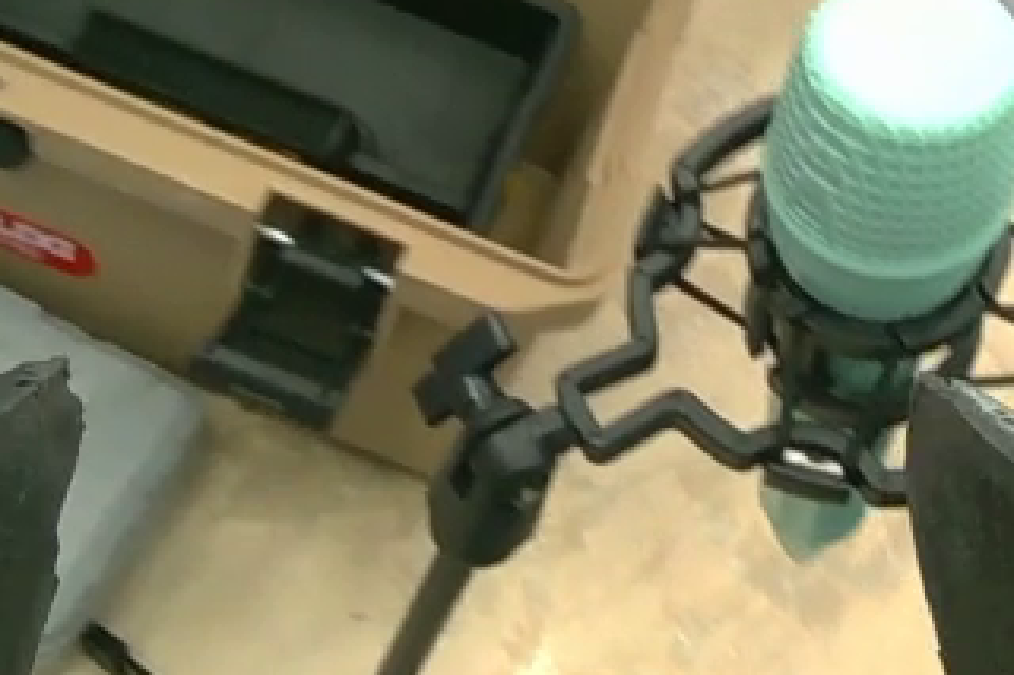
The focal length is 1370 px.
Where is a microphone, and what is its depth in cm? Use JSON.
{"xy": [895, 137], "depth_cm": 21.7}
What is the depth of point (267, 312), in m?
0.478
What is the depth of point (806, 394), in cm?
25.9
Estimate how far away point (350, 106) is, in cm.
65.0
